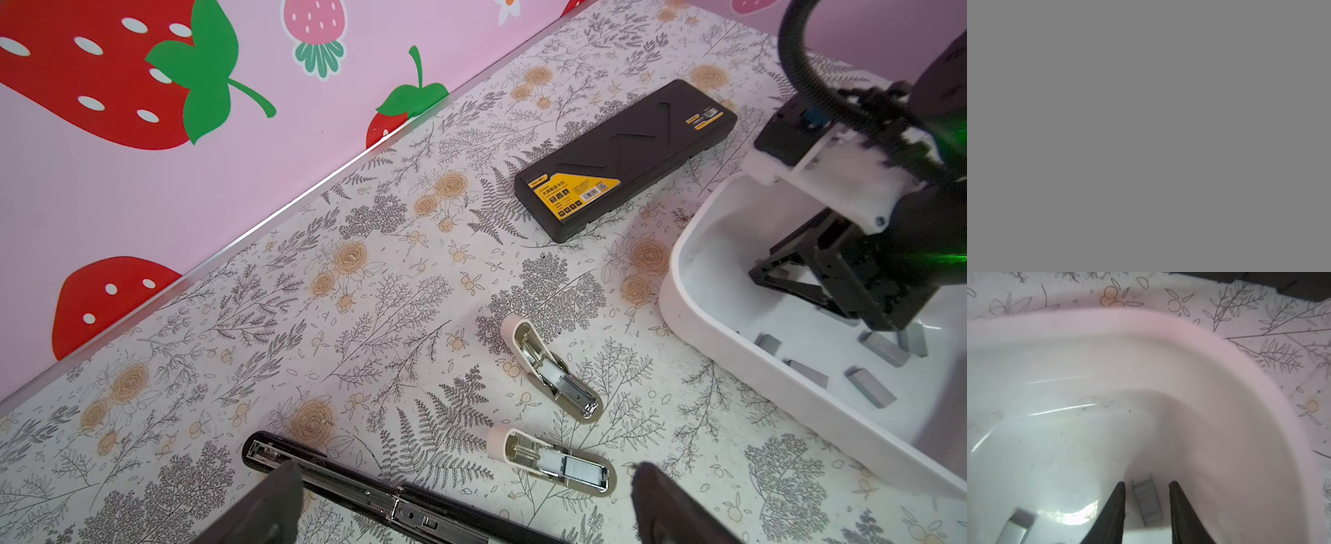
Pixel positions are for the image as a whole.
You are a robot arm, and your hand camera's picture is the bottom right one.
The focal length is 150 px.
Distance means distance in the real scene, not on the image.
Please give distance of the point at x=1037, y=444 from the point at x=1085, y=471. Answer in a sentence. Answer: The point at x=1037, y=444 and the point at x=1085, y=471 are 3cm apart.
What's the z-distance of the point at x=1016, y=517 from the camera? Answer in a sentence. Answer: The estimated depth of the point at x=1016, y=517 from the camera is 9cm.
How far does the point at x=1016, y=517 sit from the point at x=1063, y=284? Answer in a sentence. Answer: The actual distance between the point at x=1063, y=284 and the point at x=1016, y=517 is close to 14cm.
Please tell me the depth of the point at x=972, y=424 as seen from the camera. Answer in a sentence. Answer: The camera is separated from the point at x=972, y=424 by 9cm.
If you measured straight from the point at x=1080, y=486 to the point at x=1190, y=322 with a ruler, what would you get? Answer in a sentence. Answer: The segment joining the point at x=1080, y=486 and the point at x=1190, y=322 has a length of 12cm.
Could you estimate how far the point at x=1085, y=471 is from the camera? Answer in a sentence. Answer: Measured from the camera, the point at x=1085, y=471 is 10cm away.
